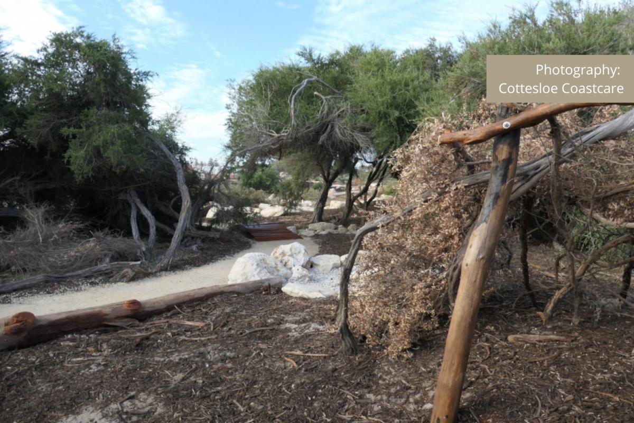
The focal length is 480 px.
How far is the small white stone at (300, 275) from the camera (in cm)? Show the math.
Edge pixels: (289, 278), (311, 278)
Actual size ≈ 34.0 cm
Size in pixels = 311 - 289 = 22 px
Depth = focal length · actual size / size in pixels = 480 · 34.0 / 22 = 741.8 cm
